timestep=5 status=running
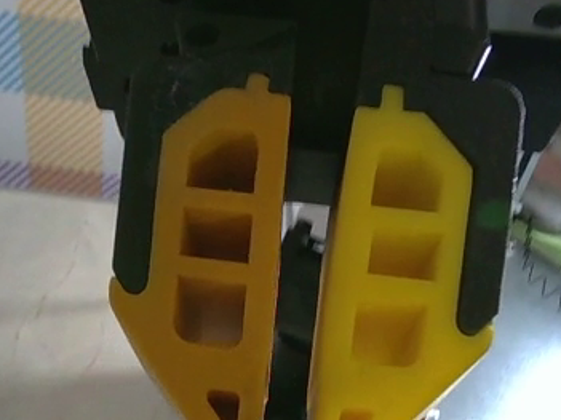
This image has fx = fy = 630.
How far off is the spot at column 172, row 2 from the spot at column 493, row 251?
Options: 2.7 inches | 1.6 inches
2.7 inches
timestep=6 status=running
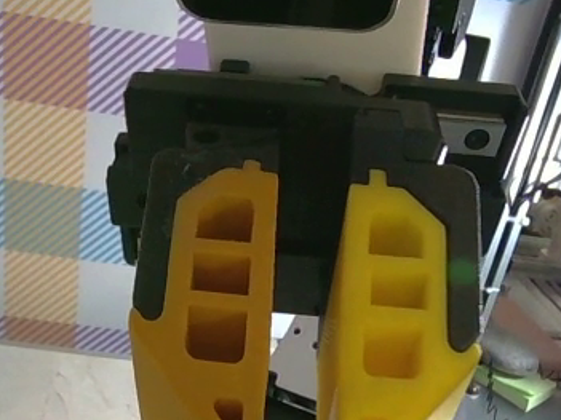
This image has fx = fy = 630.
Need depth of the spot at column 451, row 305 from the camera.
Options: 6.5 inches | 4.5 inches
4.5 inches
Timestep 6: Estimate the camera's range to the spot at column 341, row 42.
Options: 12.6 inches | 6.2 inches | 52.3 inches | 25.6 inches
6.2 inches
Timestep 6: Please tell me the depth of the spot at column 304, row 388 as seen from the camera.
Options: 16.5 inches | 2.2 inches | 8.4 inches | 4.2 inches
16.5 inches
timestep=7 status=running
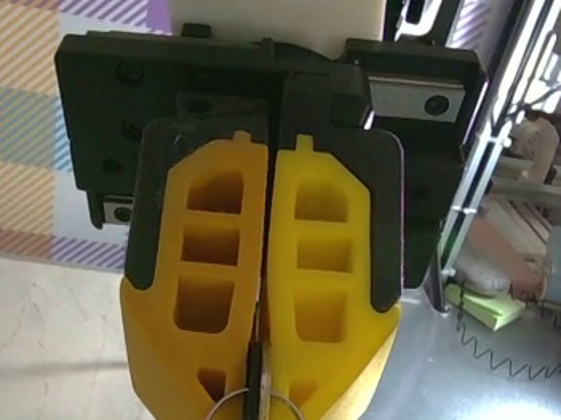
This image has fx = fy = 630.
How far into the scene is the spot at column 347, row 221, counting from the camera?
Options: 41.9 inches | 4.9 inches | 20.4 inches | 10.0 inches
4.9 inches
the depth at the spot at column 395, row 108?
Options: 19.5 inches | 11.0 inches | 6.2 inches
6.2 inches
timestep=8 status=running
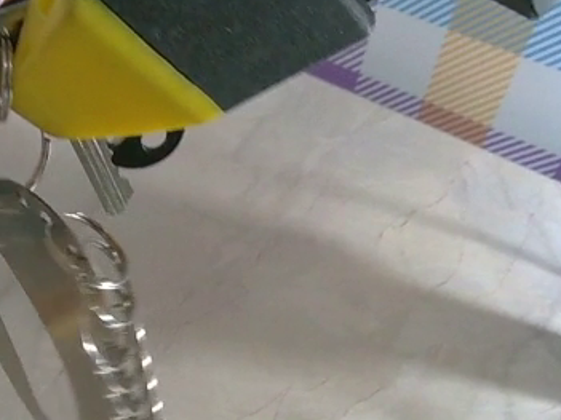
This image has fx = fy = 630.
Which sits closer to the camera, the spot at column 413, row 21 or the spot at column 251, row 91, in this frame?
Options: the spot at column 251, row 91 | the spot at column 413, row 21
the spot at column 251, row 91
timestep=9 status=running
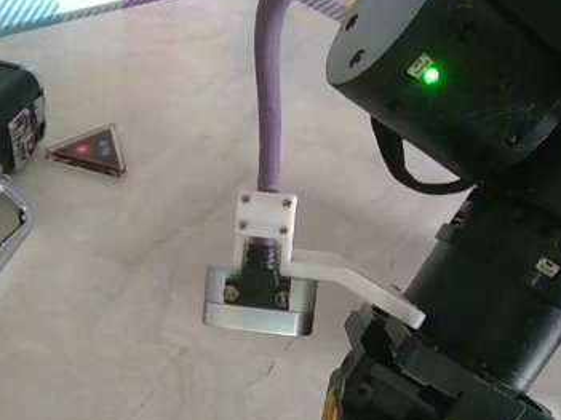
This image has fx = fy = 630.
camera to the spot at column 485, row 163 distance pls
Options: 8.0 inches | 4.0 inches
8.0 inches
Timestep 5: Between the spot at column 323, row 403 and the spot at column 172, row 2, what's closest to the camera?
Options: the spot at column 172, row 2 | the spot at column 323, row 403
the spot at column 323, row 403
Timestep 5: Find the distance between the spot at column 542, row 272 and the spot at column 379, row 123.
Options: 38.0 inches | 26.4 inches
26.4 inches
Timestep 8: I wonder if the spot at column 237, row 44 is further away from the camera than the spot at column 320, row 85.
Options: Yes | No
No
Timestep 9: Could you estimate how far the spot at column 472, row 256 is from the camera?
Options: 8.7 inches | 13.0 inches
8.7 inches
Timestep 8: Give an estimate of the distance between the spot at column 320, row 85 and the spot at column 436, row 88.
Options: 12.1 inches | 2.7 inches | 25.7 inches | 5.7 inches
5.7 inches
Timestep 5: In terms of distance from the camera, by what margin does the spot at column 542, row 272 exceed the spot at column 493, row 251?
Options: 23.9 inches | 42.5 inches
23.9 inches
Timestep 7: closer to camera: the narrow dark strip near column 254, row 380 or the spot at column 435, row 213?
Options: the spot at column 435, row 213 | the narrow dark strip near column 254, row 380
the narrow dark strip near column 254, row 380
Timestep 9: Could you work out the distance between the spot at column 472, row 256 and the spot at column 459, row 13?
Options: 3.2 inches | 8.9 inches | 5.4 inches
3.2 inches
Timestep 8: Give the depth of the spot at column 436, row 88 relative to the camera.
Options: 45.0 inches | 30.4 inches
30.4 inches
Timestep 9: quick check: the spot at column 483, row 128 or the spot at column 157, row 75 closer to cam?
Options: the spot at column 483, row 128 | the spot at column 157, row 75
the spot at column 483, row 128
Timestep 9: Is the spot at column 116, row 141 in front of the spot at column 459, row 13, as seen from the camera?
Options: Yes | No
No
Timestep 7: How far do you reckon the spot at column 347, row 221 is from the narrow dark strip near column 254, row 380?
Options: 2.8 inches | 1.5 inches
1.5 inches
